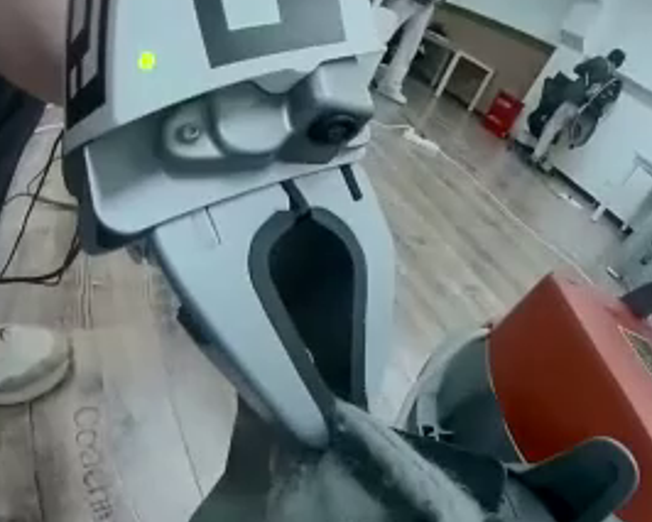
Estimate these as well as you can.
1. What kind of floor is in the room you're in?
It is a light, wood-look plank floor.
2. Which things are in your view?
A gripper, grey fuzzy material, an orange-red boxy object, cables, a shoe, people, a white table and a red box.
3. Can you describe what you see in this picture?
A pale gripper with a dark teardrop-shaped opening is close to some grey fuzzy material, with an orange-red boxy object beside it and people in the background of a room.
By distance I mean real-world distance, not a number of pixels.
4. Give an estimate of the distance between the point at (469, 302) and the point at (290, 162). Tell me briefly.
About 89.9 centimeters.
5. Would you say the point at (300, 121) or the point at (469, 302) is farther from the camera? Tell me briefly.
The point at (469, 302) is the more distant one.
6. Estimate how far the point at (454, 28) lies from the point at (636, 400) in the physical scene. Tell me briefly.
I get 651.5 centimeters.
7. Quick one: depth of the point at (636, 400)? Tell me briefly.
I'd estimate 11.0 centimeters.
